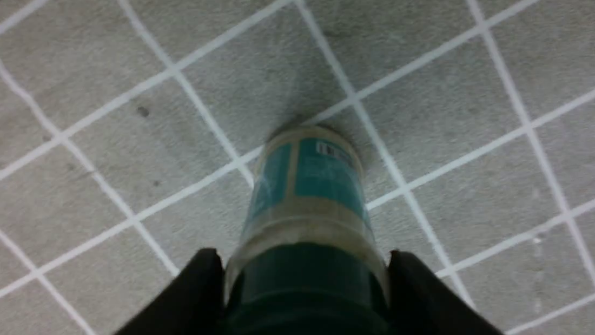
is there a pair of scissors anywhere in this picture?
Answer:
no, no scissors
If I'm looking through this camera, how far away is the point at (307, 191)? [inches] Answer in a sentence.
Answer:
The point at (307, 191) is at a depth of 4.5 inches.
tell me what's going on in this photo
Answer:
a rounded container with teal and pale bands and a dark end is held between two dark gripper fingers at the bottom of the view. behind it is a grey speckled tiled surface with light lines running diagonally between the tiles.
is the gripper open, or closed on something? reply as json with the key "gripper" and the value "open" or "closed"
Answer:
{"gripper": "closed"}
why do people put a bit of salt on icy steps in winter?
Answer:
salt lowers the freezing point of water, so it helps the ice melt and makes the steps less slippery.
